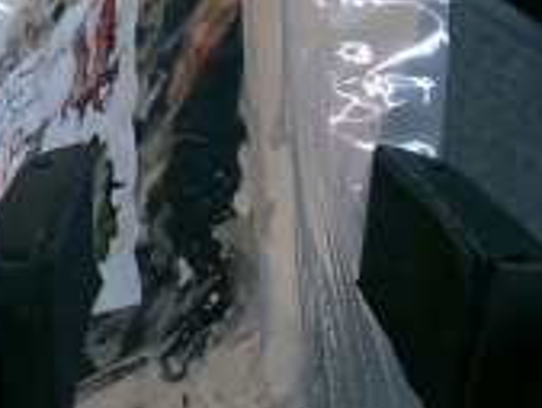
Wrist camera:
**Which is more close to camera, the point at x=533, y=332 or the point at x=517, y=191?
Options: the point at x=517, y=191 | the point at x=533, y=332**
the point at x=533, y=332

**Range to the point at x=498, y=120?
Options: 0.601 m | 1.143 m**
1.143 m

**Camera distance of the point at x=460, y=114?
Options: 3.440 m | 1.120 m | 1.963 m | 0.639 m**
1.120 m

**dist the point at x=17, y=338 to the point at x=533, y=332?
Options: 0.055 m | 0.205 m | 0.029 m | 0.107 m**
0.055 m

